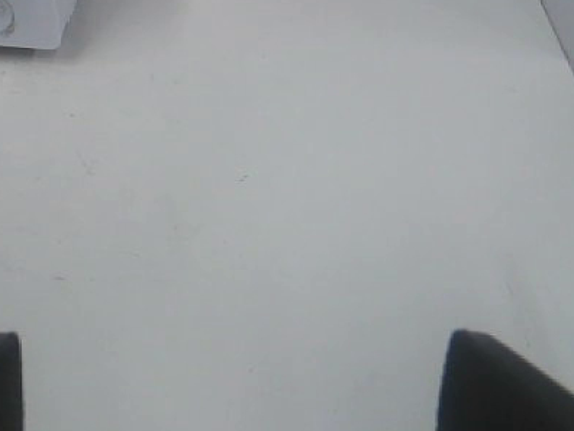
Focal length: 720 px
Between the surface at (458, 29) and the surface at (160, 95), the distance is 260 mm.
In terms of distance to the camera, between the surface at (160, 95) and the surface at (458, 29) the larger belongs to the surface at (458, 29).
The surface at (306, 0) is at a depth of 604 mm.
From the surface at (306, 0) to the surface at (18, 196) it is 299 mm.
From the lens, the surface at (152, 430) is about 359 mm away.
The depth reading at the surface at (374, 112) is 528 mm.
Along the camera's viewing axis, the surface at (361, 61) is 563 mm out.
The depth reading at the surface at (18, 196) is 436 mm.
